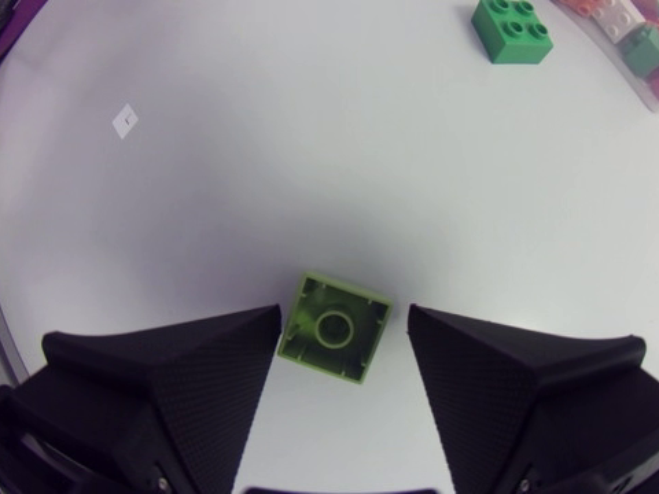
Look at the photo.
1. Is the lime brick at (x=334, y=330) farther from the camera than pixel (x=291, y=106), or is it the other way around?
pixel (x=291, y=106)
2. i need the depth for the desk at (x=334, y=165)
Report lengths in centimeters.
12.7
